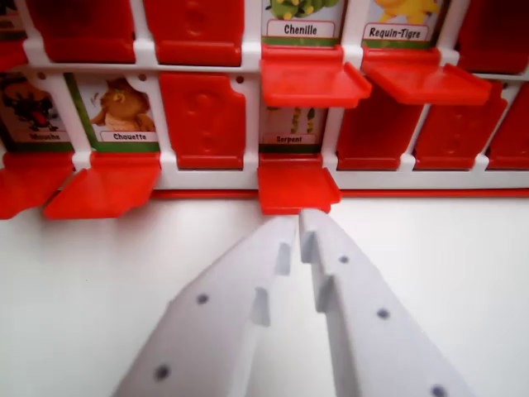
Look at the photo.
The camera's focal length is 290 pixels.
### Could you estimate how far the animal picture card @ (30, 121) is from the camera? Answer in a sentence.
The scene depth at the animal picture card @ (30, 121) is 4.1 inches.

